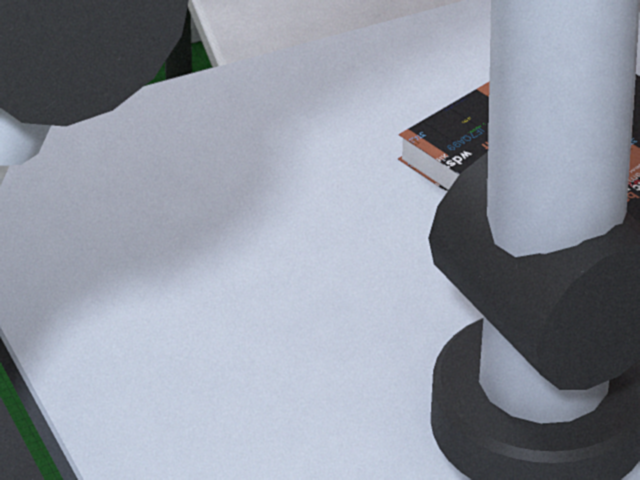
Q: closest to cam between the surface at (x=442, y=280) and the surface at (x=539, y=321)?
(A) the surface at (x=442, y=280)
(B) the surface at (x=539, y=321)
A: (B) the surface at (x=539, y=321)
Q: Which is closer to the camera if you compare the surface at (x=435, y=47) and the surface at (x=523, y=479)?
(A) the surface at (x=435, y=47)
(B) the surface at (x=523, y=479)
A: (B) the surface at (x=523, y=479)
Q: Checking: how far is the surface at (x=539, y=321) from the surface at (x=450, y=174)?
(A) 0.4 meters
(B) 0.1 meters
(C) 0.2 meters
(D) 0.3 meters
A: (D) 0.3 meters
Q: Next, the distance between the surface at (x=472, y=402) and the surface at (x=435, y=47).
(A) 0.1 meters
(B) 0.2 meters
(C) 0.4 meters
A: (C) 0.4 meters
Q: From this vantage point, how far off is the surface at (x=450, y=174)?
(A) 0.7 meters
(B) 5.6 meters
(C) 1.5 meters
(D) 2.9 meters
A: (C) 1.5 meters
